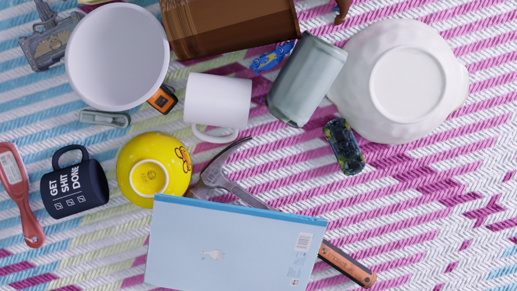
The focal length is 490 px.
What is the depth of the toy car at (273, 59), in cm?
72.2
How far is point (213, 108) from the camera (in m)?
0.690
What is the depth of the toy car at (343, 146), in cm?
74.3
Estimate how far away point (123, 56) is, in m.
0.661
